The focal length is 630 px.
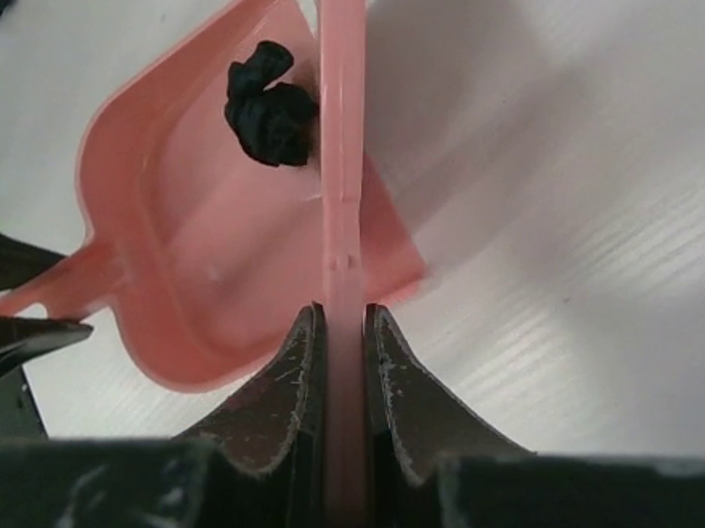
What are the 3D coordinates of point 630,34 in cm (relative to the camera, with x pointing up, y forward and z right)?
(6.8, 18.2, 8.3)

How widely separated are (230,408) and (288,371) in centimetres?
1.6

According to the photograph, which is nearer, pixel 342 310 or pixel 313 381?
pixel 313 381

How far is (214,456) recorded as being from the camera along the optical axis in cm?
3.6

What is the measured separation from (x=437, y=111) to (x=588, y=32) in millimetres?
56

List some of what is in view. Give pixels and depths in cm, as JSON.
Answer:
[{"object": "brush", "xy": [339, 87], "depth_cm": 13.6}]

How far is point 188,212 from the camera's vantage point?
0.293 meters

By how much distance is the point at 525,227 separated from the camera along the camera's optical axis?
0.203 metres

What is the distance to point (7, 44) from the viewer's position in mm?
393

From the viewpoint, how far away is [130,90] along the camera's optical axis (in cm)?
28.1

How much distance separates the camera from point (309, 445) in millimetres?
78

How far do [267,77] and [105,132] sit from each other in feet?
0.299

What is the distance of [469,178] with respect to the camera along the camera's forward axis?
0.702 feet

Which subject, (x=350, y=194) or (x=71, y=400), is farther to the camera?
(x=71, y=400)

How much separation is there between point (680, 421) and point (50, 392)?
13.12 inches

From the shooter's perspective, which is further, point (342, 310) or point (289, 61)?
point (289, 61)

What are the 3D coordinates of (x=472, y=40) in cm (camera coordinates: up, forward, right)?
(7.7, 21.1, 4.1)

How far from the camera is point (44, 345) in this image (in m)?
0.271
